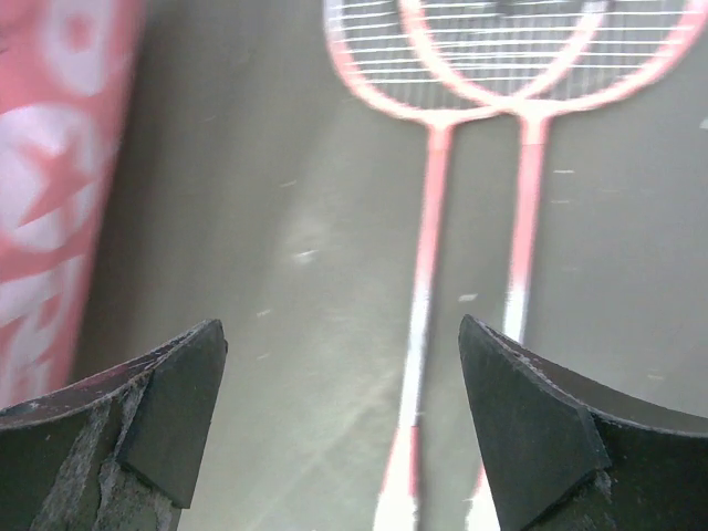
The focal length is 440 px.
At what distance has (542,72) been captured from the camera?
296mm

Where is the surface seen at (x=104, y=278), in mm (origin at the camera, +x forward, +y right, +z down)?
(399, -231, 8)

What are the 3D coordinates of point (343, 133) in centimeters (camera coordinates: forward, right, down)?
(34.1, -0.8, -10.7)

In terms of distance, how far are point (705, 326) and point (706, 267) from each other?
1.43 inches

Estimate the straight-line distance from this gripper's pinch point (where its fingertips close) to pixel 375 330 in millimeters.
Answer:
173

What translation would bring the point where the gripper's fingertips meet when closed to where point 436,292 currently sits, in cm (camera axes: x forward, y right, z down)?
(15.9, 6.2, -0.4)

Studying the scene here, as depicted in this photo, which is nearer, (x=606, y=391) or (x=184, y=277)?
(x=606, y=391)

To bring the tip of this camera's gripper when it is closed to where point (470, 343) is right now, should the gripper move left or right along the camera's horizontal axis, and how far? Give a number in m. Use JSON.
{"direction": "right", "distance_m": 0.041}

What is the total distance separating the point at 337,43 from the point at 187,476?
327 mm

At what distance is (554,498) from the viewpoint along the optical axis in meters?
0.083

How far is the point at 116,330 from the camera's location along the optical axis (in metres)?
0.390

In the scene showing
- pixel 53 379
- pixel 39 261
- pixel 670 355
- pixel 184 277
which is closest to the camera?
pixel 670 355

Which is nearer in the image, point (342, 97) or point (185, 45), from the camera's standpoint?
point (342, 97)

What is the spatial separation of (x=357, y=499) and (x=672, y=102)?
34.2 cm

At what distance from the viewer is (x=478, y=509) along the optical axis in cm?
28.7

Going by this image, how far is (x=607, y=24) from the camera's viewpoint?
290mm

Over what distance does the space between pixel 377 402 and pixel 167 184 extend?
0.263 m

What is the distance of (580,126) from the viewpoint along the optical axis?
290 millimetres

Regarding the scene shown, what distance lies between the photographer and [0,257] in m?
0.260

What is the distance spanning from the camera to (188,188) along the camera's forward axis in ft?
1.249

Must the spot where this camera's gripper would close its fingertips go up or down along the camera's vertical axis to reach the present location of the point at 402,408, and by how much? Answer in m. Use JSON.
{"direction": "down", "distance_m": 0.079}

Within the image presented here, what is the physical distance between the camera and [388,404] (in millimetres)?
311

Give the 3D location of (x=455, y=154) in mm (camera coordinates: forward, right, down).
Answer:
(313, 73, -83)

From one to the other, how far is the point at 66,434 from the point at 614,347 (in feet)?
0.968

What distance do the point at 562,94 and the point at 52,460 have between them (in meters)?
0.334

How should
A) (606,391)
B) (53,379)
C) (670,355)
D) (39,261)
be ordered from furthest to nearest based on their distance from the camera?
(53,379) → (39,261) → (670,355) → (606,391)

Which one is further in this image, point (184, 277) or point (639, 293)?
point (184, 277)
